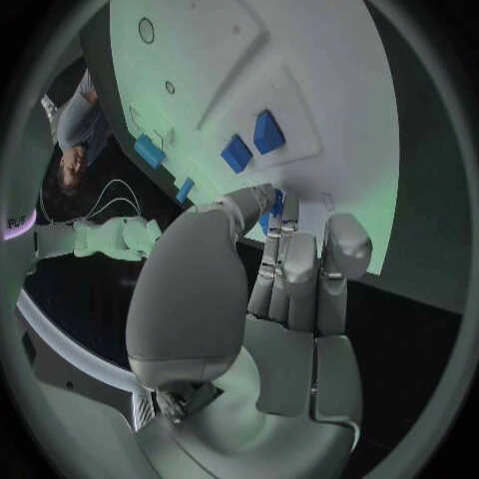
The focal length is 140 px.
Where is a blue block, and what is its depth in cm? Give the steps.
Position in the image: (268, 137)
Edges: (257, 119), (274, 148)
Span in the image = sqrt((274 - 257)^2 + (148 - 119)^2) = 34 px
Actual span ≈ 2.0 cm
Distance from the camera = focal length * actual span / span in the image = 140 * 2.0 / 34 = 8.2 cm
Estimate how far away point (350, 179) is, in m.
0.081
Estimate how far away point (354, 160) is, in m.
0.068
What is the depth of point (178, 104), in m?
0.109
